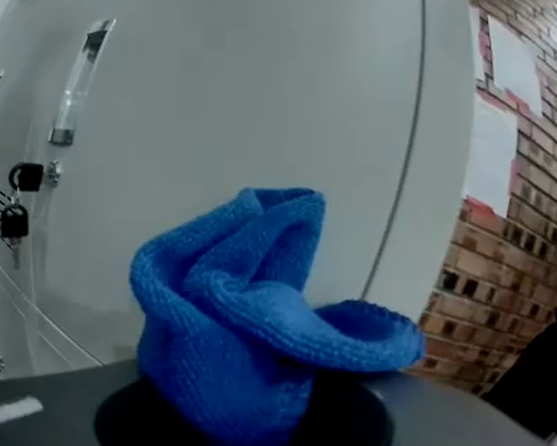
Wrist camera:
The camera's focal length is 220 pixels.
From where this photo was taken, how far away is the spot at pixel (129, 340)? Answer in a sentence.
That's 11.7cm.
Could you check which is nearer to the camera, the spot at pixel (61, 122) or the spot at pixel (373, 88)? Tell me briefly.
Closer: the spot at pixel (373, 88)
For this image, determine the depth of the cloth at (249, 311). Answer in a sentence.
It's about 5.8cm away.
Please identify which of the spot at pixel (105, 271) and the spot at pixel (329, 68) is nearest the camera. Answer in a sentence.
The spot at pixel (329, 68) is closer to the camera.
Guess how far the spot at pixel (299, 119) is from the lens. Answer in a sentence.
It's about 9.1cm away.
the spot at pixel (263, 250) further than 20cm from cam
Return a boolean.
false
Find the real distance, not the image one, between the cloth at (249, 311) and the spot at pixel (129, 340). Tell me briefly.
approx 12.4cm
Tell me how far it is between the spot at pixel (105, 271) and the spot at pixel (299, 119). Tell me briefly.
14.6cm
